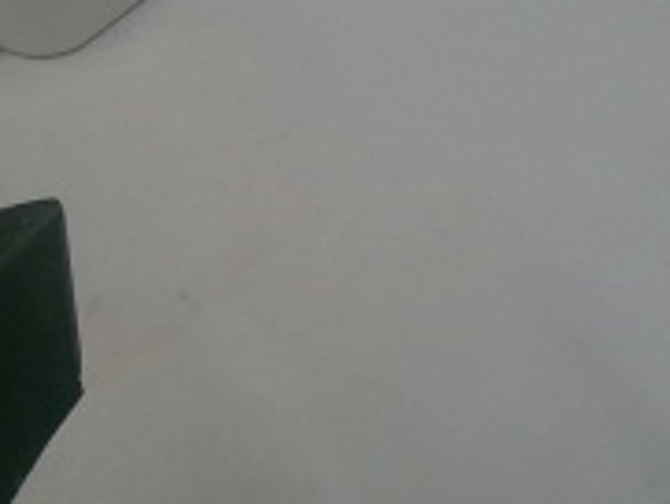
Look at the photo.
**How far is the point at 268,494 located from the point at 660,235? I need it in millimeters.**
135

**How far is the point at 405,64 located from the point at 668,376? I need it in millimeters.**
142

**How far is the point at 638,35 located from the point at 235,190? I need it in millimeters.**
173

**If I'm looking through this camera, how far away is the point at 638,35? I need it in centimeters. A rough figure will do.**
30

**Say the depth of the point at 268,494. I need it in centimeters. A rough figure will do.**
18

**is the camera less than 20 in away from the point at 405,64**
yes

